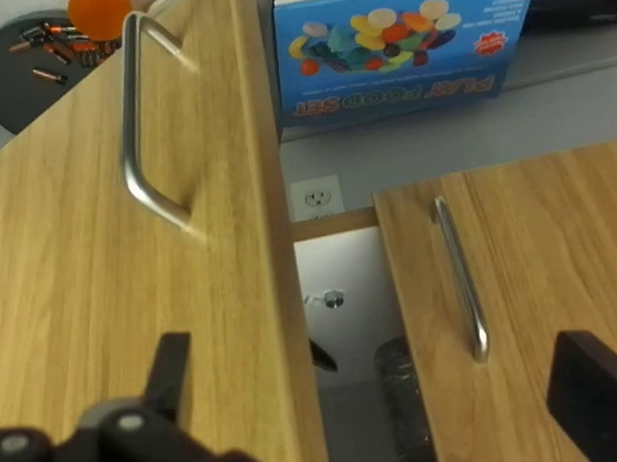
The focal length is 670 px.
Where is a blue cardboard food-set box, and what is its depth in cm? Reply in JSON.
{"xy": [394, 43], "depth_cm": 76.2}
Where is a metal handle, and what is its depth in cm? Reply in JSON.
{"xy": [442, 218], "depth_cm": 40.5}
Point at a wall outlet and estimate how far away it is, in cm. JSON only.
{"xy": [322, 191], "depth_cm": 91.0}
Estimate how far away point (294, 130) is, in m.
0.901
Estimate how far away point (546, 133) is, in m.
0.869
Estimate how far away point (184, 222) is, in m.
0.260
